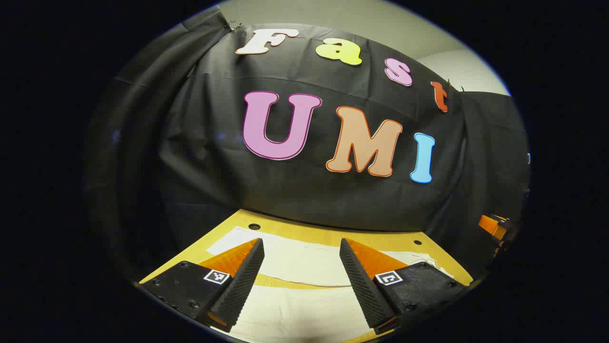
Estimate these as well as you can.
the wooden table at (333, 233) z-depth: 0.61 metres
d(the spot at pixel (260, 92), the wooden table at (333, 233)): 0.76 metres
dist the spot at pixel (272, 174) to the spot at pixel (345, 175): 0.30 metres
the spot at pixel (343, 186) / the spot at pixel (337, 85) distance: 0.49 metres
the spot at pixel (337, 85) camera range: 0.52 metres
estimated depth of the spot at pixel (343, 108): 0.53 metres
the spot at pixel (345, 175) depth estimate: 0.59 metres
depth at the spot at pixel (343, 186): 0.61 metres
